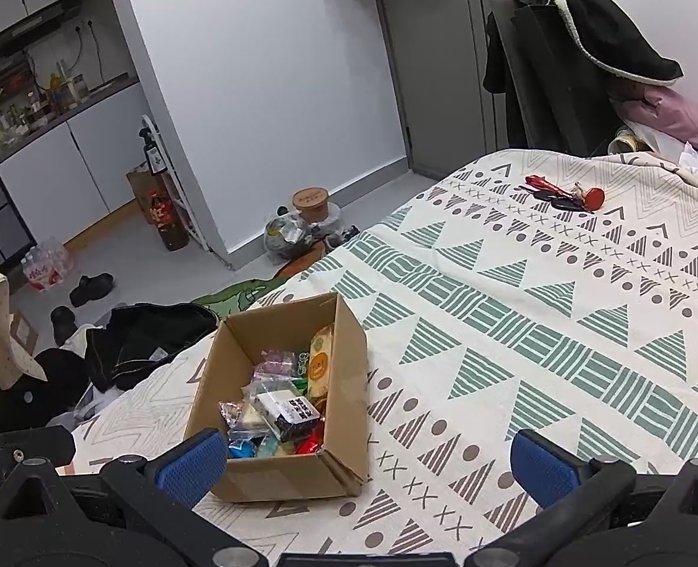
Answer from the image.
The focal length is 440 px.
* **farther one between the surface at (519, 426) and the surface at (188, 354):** surface at (188, 354)
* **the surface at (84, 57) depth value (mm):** 2228
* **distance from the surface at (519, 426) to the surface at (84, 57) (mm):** 3095
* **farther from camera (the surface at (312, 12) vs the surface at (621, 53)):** surface at (312, 12)
